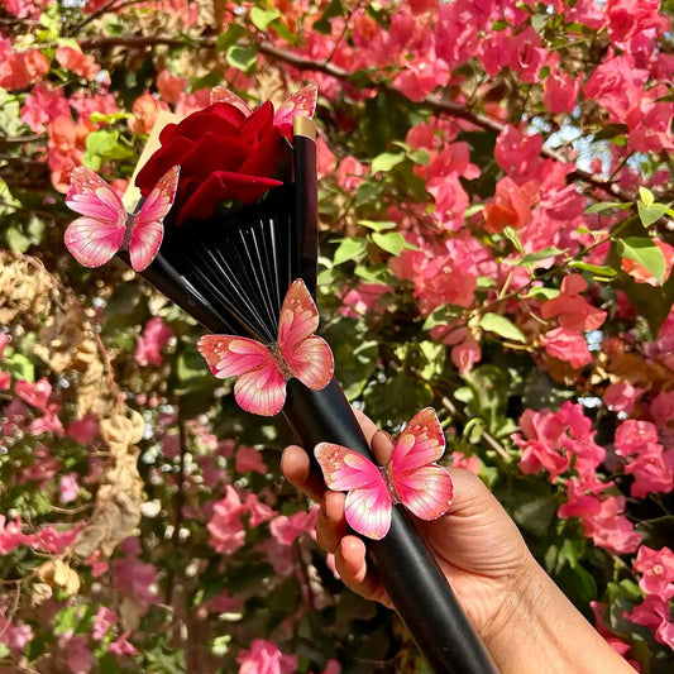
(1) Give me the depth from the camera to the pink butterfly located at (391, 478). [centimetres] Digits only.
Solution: 66.9
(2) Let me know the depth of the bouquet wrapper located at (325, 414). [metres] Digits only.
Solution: 0.664
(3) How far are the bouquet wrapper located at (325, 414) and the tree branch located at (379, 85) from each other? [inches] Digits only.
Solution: 19.2
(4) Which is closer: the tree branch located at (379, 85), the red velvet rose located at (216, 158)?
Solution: red velvet rose
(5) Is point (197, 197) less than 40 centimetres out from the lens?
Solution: no
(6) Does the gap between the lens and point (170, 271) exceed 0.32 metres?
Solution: yes
